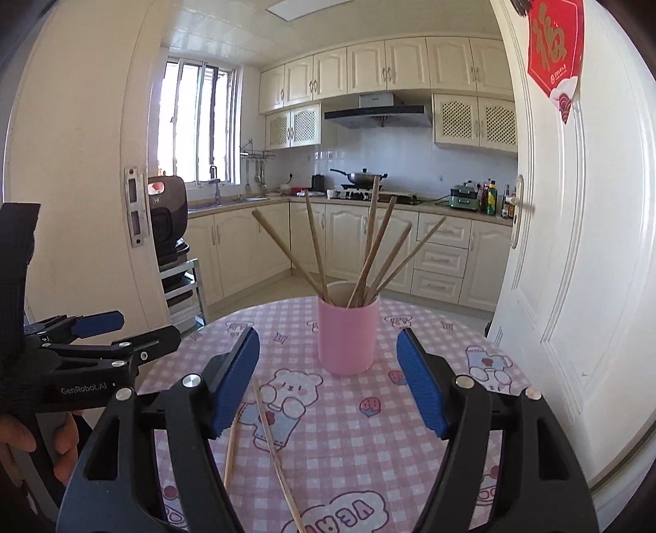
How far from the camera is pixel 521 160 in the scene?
599mm

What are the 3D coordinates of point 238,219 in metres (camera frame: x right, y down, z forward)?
(-0.690, -0.362, 1.847)

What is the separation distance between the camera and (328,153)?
8.376 feet

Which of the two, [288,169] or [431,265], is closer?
[431,265]

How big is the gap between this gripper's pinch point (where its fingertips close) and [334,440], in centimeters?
17.4

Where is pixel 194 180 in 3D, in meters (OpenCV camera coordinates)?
(-1.256, -0.815, 2.059)

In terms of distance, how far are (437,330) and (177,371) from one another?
0.436 meters

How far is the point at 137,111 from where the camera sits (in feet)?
0.922

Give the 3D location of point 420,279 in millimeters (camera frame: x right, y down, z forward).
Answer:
(719, 97, 1893)

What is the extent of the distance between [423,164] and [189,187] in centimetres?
215.5

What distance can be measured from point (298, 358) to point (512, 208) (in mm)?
1846

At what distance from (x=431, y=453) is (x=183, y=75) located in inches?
113.21

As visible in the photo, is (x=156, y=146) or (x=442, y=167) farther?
(x=442, y=167)

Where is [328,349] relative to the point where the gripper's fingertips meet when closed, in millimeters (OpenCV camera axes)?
(0, 72, 191)

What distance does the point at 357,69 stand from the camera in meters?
1.716

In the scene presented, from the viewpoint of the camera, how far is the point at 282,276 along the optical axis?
96.47 inches

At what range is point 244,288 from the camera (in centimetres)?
204.0

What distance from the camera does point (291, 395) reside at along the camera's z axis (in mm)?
285

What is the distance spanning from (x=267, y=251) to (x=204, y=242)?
68.2 cm

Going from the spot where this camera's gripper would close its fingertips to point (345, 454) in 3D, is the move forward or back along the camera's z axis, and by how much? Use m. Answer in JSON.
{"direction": "forward", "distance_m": 0.075}

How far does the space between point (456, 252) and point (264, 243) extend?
5.112 ft

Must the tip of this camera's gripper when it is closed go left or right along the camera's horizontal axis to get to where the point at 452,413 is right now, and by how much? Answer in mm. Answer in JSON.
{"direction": "right", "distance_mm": 38}

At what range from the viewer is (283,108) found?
89.07 inches

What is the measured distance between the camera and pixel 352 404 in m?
0.272

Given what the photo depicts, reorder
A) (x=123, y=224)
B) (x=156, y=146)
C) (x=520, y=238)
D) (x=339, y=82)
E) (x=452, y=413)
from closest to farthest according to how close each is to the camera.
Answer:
(x=452, y=413)
(x=123, y=224)
(x=520, y=238)
(x=156, y=146)
(x=339, y=82)

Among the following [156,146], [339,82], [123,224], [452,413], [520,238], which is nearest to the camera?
[452,413]

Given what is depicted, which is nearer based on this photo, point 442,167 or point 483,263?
point 483,263
